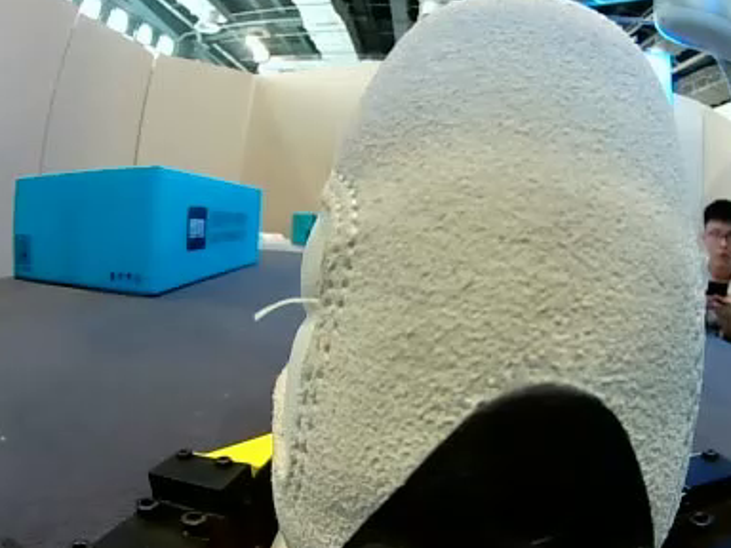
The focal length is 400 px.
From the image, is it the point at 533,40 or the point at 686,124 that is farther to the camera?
the point at 686,124

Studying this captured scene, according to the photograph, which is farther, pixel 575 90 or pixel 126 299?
pixel 126 299

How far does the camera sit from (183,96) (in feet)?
7.589

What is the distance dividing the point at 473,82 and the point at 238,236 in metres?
0.642

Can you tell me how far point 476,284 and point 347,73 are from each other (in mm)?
2746

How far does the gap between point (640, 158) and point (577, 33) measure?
0.028 meters

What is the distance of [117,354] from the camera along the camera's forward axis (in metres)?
0.232

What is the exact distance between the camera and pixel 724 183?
1.820m

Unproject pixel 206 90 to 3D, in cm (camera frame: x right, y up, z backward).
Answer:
(-114.4, 122.8, -241.3)

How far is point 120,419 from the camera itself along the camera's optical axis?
6.10 inches

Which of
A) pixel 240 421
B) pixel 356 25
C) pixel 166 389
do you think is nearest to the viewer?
pixel 240 421

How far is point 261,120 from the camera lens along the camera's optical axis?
104.89 inches

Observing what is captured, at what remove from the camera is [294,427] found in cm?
6.1

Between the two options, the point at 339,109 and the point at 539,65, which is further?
the point at 339,109

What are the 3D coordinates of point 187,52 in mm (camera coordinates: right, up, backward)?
(-2969, 3383, -5194)

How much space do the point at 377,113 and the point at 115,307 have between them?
0.387 meters

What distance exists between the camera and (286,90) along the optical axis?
258.5 cm

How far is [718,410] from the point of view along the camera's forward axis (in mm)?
164

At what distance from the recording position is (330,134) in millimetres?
2532

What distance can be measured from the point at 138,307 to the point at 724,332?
1.798m

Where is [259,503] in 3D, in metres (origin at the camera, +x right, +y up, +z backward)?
(-0.025, -0.048, -0.075)

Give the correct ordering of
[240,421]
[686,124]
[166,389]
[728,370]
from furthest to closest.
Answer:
[686,124] > [728,370] > [166,389] > [240,421]

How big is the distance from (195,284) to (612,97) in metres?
0.514
